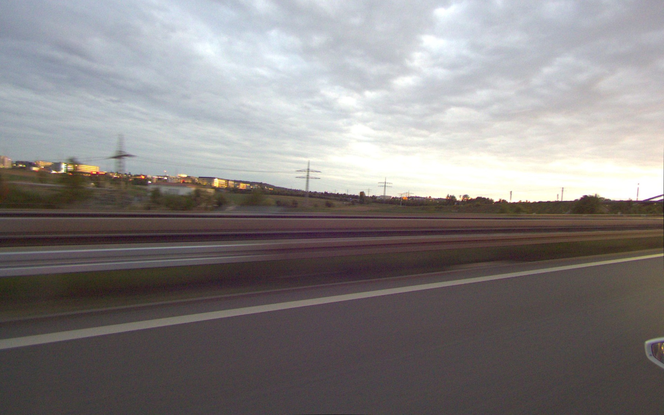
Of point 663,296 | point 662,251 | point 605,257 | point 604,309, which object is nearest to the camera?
point 604,309

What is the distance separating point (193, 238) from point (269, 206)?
1556 inches

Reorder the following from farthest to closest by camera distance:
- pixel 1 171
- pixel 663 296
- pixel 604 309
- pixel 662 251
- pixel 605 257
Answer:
pixel 1 171 → pixel 662 251 → pixel 605 257 → pixel 663 296 → pixel 604 309

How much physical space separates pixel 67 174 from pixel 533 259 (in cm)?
9712

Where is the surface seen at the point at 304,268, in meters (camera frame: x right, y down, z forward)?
(-0.63, 1.17, 7.06)

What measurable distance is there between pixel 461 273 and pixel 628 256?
8144 mm

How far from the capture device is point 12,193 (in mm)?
71390

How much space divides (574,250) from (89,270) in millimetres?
13269

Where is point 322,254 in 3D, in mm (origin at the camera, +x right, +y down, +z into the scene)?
(-247, 840, 6705)

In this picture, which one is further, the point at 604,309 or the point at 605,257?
the point at 605,257

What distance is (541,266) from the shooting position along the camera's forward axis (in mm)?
9396

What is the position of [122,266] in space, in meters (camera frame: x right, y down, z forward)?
(-3.11, 0.79, 4.99)

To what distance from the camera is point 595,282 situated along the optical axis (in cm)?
737

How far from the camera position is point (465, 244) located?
29.2 feet

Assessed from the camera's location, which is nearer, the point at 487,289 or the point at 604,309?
the point at 604,309

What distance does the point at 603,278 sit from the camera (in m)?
7.73

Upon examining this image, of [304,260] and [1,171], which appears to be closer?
[304,260]

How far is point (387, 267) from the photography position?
7.80m

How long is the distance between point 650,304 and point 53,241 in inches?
440

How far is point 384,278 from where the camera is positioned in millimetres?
6973

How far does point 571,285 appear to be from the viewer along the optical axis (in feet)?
23.0

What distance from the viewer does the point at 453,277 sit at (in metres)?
7.58

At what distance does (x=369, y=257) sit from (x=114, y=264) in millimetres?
5250
